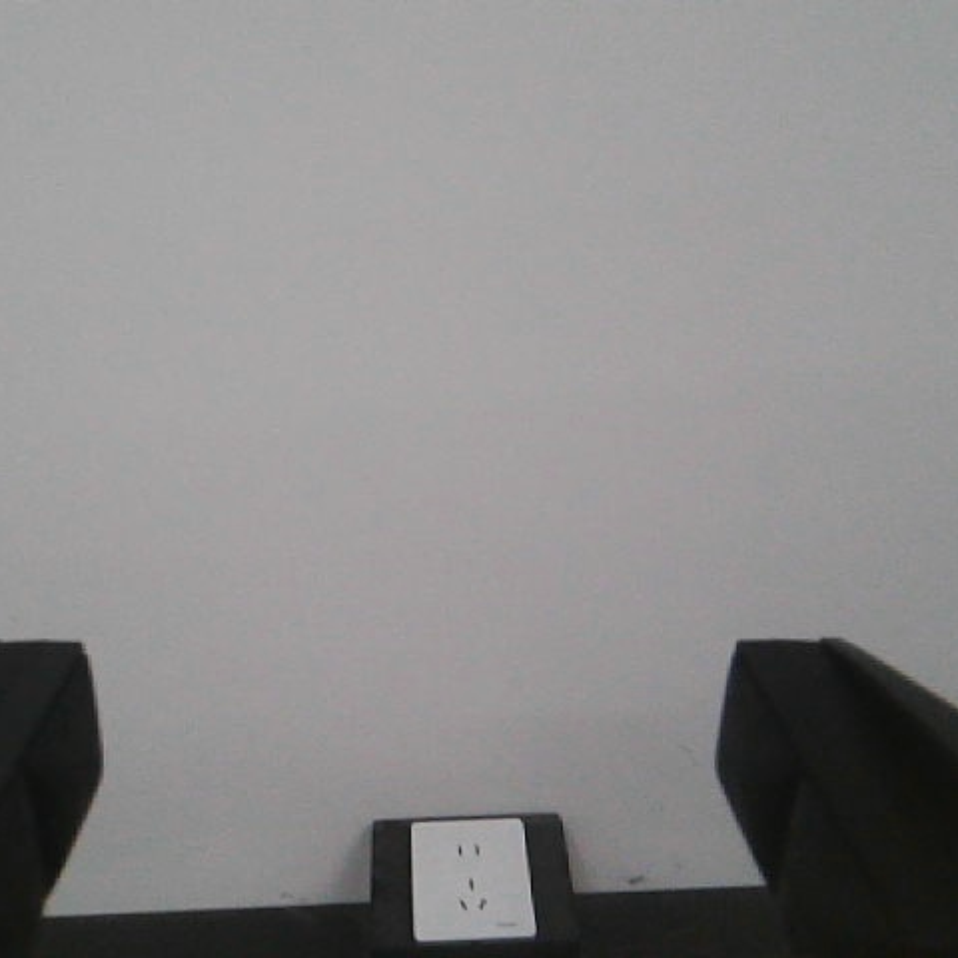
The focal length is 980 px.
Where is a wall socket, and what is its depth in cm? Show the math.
Location: (472, 873)
Edge pixels: (411, 883), (530, 877)
Size in pixels = sqrt((530 - 411)**2 + (883 - 877)**2) = 119 px
Real size ~ 8.7 cm
Distance = focal length * real size / size in pixels = 980 * 8.7 / 119 = 71.6 cm
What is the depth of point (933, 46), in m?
0.702
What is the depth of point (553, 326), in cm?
72.4
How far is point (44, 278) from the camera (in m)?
0.715
